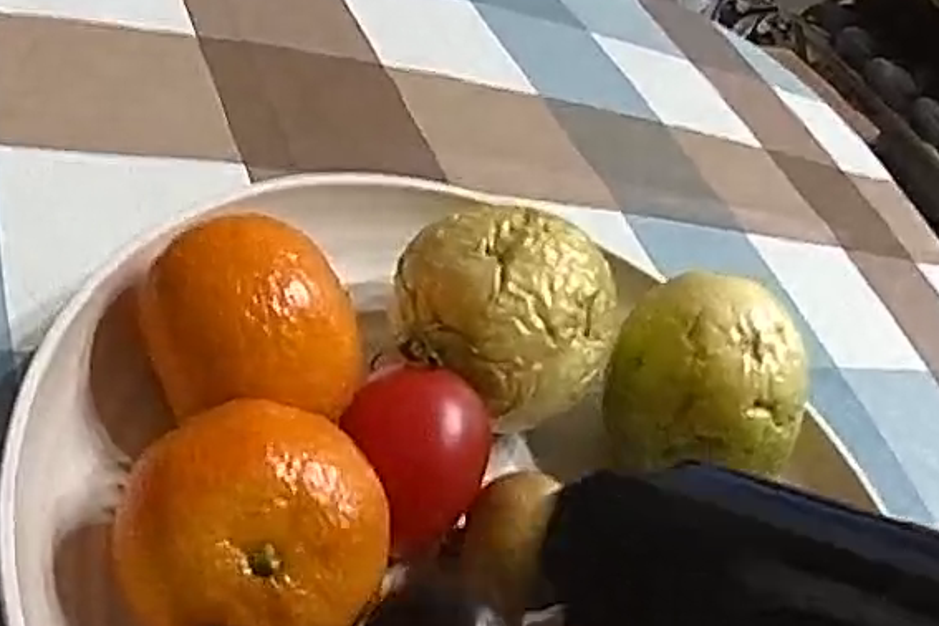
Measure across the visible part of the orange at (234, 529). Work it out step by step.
Real size ≈ 4.5 cm
Edges: (119, 506), (387, 561)
Size in the image = √((387 − 119)² + (561 − 506)²) = 274 px
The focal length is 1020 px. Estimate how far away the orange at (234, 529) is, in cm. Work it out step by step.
Depth = focal length × real size / size in the image = 1020 × 4.5 / 274 = 16.8 cm
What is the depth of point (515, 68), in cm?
40.8
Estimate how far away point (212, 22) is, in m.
0.336
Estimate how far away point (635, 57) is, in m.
0.475
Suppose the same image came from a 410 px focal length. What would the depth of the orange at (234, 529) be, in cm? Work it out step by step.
Depth = focal length × real size / size in the image = 410 × 4.5 / 274 = 6.7 cm
